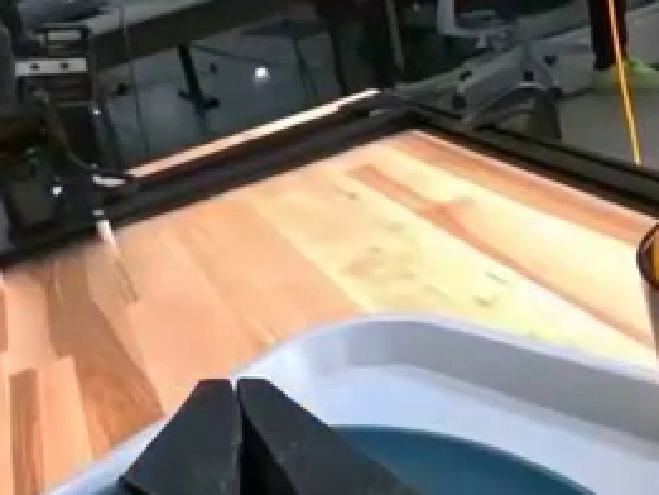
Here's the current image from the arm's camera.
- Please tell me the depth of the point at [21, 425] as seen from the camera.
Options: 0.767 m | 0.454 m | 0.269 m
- 0.454 m
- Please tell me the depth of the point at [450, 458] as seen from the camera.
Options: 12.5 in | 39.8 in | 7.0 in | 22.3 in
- 12.5 in
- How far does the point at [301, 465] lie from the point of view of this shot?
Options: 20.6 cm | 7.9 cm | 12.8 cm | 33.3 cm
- 7.9 cm
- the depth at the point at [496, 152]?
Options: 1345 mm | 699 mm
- 699 mm
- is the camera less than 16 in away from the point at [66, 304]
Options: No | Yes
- No
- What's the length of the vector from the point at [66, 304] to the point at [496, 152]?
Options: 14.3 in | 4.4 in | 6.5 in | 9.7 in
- 14.3 in
